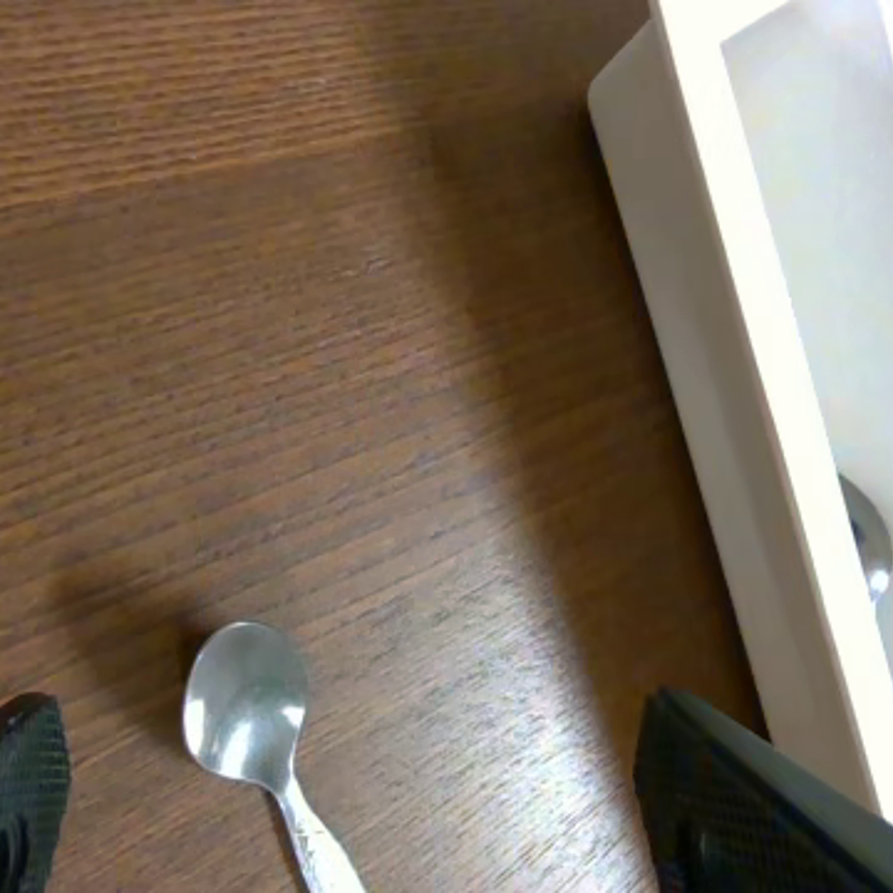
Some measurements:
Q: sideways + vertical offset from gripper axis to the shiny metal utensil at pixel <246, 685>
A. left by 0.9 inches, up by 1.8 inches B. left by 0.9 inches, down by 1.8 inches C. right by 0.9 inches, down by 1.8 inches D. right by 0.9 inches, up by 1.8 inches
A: B
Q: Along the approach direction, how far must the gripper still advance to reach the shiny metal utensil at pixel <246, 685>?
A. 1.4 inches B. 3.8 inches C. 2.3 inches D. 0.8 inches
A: C
